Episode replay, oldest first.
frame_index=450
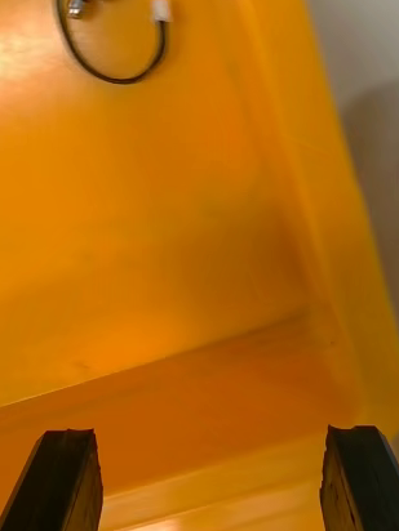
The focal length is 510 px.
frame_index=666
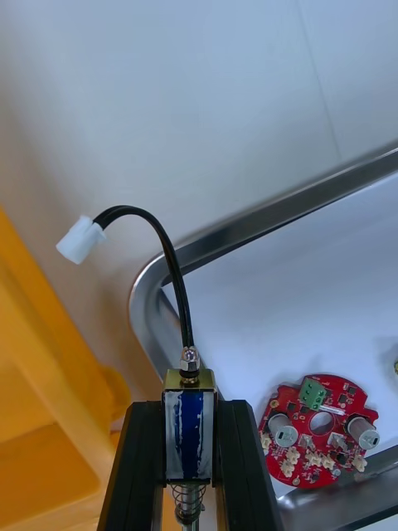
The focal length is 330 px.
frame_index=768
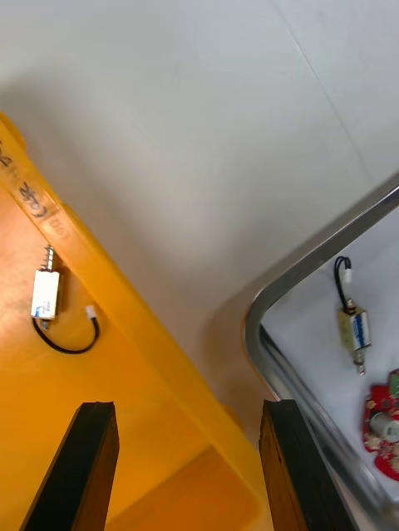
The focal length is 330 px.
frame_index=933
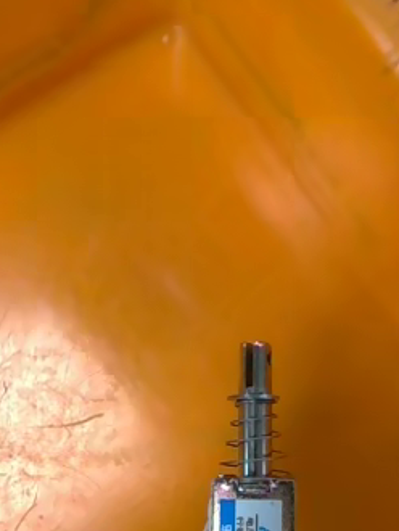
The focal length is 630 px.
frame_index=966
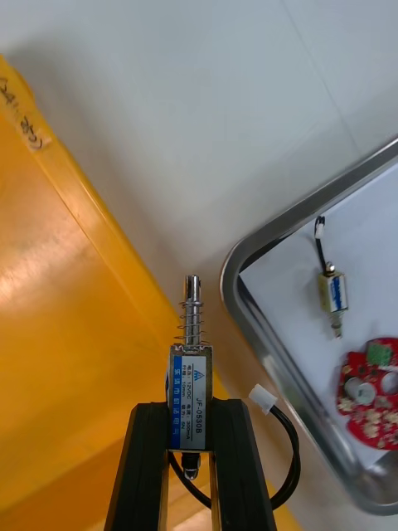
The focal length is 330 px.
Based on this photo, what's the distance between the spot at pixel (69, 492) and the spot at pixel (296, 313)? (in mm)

Around 225 mm.

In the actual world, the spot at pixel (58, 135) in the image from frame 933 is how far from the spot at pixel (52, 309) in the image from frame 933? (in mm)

Close to 46 mm.

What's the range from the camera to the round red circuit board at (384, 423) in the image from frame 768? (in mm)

Roughly 238 mm.

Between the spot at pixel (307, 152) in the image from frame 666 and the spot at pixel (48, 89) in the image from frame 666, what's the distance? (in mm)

About 151 mm.

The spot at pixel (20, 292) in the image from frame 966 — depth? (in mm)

Somewhere near 241 mm.

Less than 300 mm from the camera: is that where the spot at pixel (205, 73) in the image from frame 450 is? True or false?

True.

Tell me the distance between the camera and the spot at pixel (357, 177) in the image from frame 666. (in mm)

Somewhere near 170 mm.

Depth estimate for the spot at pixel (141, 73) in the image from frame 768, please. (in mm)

It's about 208 mm away.

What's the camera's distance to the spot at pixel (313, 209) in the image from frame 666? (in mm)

Depth: 178 mm.

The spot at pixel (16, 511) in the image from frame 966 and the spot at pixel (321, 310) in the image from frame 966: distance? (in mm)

Roughly 294 mm.

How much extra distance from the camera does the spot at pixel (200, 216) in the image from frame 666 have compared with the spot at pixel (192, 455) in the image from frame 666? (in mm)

It's 107 mm farther away.

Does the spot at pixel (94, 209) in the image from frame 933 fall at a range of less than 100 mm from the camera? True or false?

False.

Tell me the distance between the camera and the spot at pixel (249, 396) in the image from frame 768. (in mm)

247 mm or so.

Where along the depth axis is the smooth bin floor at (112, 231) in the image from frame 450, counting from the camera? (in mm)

The depth is 214 mm.

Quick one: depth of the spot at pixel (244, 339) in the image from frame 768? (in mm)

I'd estimate 205 mm.

